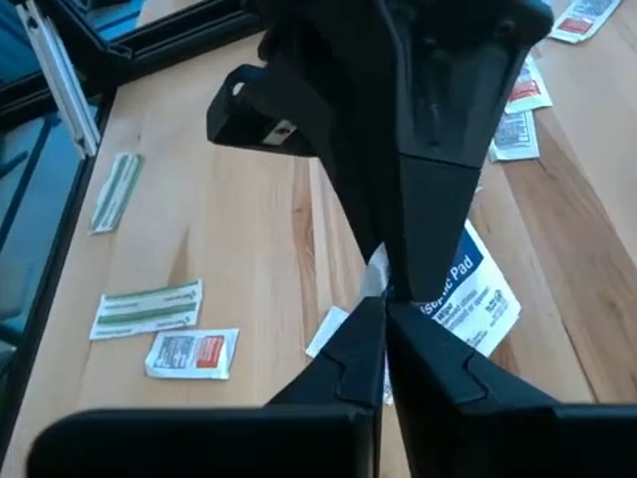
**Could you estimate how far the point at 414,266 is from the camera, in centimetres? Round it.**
10 centimetres

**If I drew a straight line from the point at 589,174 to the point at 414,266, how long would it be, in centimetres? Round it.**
20 centimetres

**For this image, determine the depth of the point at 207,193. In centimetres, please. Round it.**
36 centimetres

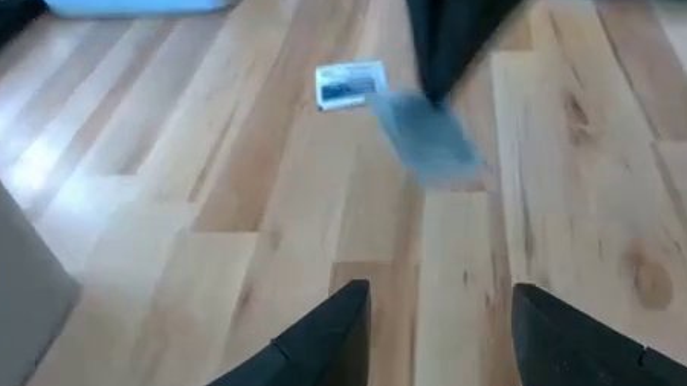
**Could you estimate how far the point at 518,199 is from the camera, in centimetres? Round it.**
26 centimetres

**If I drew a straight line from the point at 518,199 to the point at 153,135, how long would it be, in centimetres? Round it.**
24 centimetres

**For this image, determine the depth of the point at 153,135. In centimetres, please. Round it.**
35 centimetres

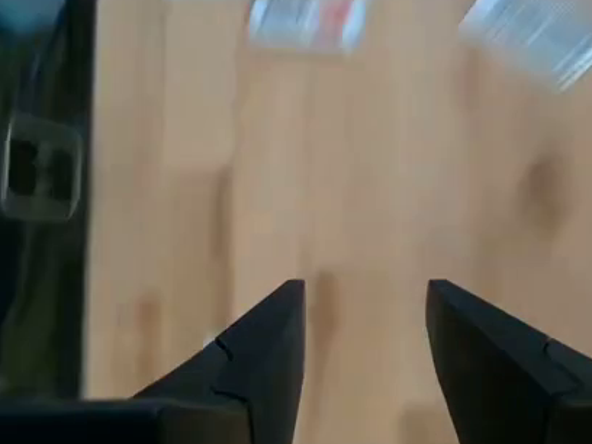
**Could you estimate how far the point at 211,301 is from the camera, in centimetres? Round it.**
26 centimetres

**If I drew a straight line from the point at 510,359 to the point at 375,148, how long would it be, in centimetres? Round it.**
18 centimetres

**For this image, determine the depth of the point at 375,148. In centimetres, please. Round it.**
24 centimetres

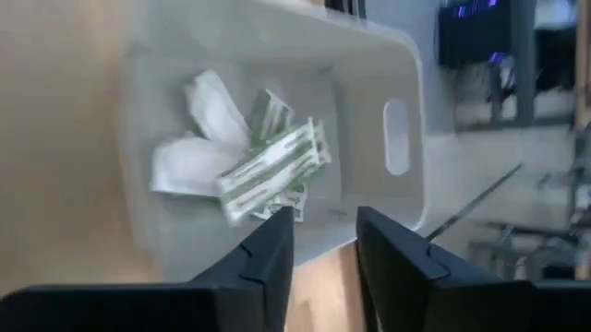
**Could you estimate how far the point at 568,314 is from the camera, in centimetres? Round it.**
4 centimetres

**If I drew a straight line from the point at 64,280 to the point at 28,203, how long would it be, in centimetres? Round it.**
4 centimetres

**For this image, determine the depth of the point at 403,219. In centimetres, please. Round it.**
23 centimetres

